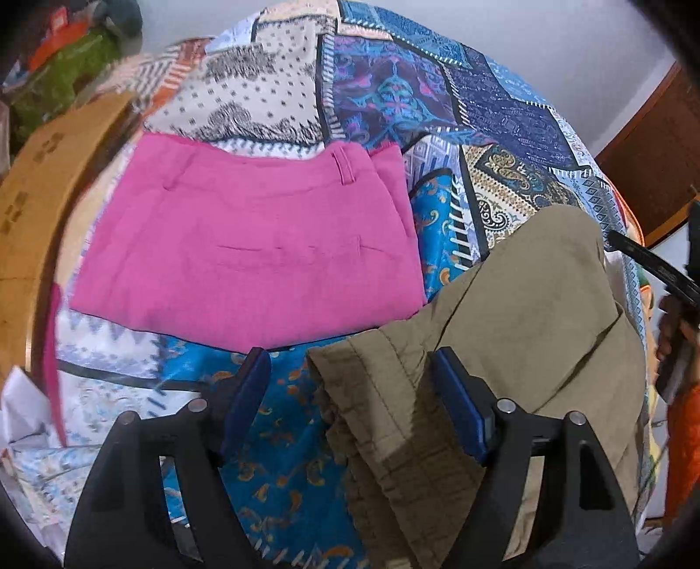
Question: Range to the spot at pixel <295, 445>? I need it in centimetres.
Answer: 11.8

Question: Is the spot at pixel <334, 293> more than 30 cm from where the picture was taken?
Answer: No.

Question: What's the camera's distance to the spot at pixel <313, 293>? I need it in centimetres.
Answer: 15.7

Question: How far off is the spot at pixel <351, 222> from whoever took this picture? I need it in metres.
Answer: 0.173

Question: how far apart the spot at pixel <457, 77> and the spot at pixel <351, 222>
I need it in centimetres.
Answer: 38.4

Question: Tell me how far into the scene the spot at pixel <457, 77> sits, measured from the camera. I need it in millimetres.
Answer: 326

